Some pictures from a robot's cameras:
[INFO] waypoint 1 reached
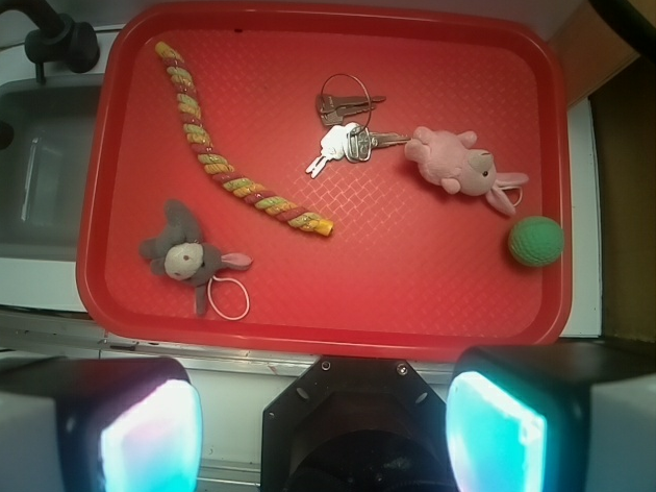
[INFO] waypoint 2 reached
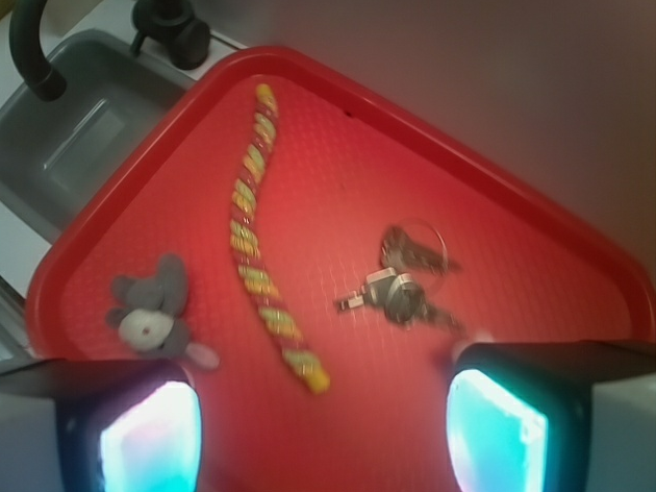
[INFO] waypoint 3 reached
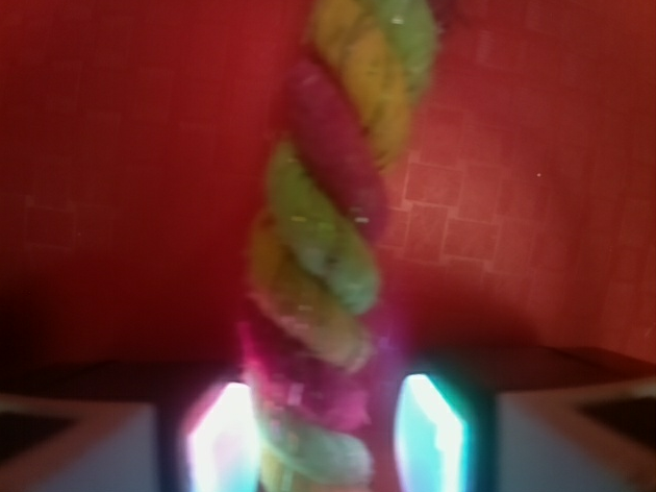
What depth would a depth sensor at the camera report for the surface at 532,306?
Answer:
6.4 centimeters
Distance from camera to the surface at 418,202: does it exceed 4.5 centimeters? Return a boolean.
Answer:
true
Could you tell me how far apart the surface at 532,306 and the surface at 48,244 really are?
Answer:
9.0 centimeters
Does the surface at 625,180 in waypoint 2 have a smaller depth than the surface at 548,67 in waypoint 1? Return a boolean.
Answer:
true
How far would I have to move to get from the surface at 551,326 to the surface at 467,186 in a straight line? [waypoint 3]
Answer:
3.2 centimeters
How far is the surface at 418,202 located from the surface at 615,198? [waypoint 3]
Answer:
4.0 centimeters
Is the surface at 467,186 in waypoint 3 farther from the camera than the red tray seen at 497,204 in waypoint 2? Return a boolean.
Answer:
false
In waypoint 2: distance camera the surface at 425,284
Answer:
25.3 centimeters
